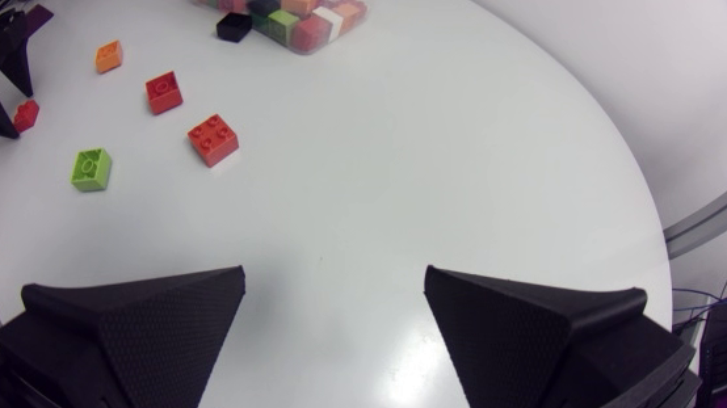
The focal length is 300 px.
From the viewpoint of this photo, the red bricks at [164, 92] is 219 mm away.
Between the spot at pixel [290, 110] and the green brick at [92, 168], the distance is 192 mm.
The distance separating the red bricks at [164, 92] and the spot at pixel [336, 184] is roughly 185 mm.
The range from the camera to the spot at pixel [295, 381] is 176 mm.
